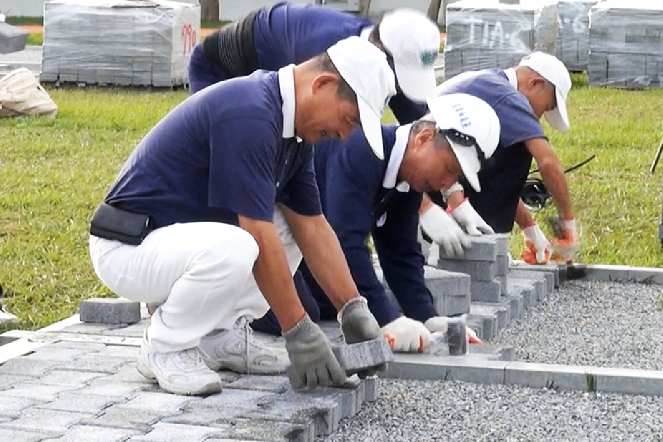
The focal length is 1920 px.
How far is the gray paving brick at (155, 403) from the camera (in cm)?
617.4
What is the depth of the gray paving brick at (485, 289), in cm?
920.9
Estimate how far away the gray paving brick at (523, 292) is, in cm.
986.4
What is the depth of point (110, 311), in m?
8.126
